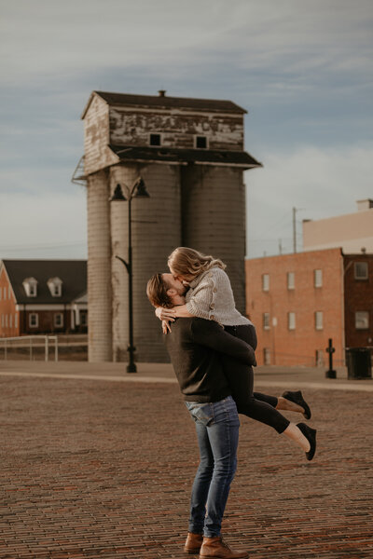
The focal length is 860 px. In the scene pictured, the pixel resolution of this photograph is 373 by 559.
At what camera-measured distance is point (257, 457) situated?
1059cm

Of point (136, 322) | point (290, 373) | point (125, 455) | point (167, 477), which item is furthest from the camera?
point (136, 322)

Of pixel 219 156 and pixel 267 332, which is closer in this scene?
pixel 219 156

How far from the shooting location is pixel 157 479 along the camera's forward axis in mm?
9180

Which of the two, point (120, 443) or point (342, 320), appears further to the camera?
point (342, 320)

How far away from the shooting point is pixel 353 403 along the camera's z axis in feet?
57.7

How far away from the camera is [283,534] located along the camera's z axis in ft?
21.7

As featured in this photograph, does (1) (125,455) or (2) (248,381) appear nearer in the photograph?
(2) (248,381)

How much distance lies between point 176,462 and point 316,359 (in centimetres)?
5435

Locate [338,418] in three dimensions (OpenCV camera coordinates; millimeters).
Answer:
(2639, 2413, 14883)

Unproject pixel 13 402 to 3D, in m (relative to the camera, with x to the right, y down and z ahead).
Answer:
(-3.85, 2.75, 19.12)

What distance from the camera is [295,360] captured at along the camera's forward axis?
216 feet

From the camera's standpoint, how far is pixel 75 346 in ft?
215

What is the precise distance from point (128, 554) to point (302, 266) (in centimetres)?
6075

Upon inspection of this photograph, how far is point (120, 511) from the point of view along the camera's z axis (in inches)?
297

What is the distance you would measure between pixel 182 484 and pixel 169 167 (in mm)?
36740

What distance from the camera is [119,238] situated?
43.6 metres

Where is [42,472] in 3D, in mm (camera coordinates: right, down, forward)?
(-1627, 2186, 9711)

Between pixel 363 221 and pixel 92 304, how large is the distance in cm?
3952

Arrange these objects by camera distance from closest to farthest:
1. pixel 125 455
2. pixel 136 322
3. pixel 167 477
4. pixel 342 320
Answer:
pixel 167 477 → pixel 125 455 → pixel 136 322 → pixel 342 320

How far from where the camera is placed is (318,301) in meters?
63.9

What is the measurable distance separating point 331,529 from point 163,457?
4.18 metres

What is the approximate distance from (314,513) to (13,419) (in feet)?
30.5
